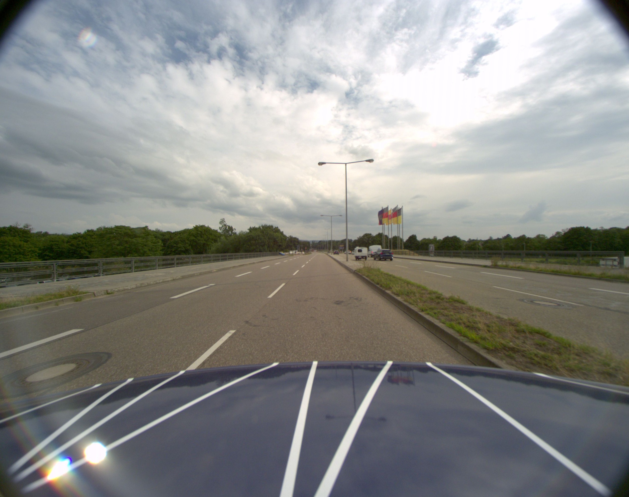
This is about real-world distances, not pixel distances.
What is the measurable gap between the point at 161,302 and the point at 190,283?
193 inches

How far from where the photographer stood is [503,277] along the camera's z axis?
13284 mm

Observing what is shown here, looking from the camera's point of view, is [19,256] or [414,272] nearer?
[414,272]

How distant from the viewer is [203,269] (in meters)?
19.3

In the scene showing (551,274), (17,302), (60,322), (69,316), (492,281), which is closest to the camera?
(60,322)

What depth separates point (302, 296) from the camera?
25.8 feet

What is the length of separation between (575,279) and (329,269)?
1445 centimetres

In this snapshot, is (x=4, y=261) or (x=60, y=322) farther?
(x=4, y=261)

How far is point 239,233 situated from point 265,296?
60.8 m

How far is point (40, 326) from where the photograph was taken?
560 cm

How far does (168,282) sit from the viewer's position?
12540mm

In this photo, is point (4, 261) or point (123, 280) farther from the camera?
point (4, 261)

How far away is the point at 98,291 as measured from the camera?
932 centimetres

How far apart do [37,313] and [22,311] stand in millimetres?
334

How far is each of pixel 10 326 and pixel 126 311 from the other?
2313 millimetres

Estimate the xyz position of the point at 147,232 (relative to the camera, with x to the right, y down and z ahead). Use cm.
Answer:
(-5120, -560, 6738)

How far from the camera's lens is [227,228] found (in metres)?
76.1

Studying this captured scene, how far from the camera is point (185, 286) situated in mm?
11201

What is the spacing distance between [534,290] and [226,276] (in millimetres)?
16335

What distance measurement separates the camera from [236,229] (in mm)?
74488

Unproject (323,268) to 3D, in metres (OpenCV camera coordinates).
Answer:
(0.70, 1.52, 19.47)

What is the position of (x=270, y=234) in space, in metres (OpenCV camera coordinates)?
(-12.33, -4.51, 60.20)

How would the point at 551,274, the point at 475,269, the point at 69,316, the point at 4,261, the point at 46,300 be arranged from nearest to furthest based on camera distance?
1. the point at 69,316
2. the point at 46,300
3. the point at 551,274
4. the point at 475,269
5. the point at 4,261
